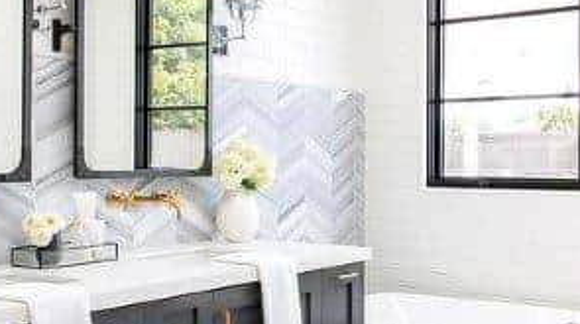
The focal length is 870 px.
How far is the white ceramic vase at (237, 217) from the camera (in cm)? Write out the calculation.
Edges: (237, 190), (237, 244)
Real span: about 21.0 cm
Apparent span = 244 - 190 = 54 px
Distance from the camera = focal length * real span / apparent span = 870 * 21.0 / 54 = 338.3 cm
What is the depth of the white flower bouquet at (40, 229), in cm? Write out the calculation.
Edges: (21, 225), (64, 225)
Real span: about 12.8 cm
Apparent span = 64 - 21 = 43 px
Distance from the camera = focal length * real span / apparent span = 870 * 12.8 / 43 = 259.0 cm
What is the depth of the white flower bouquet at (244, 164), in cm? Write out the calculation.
Edges: (215, 164), (272, 164)
Real span: about 22.5 cm
Apparent span = 272 - 215 = 57 px
Distance from the camera = focal length * real span / apparent span = 870 * 22.5 / 57 = 343.4 cm
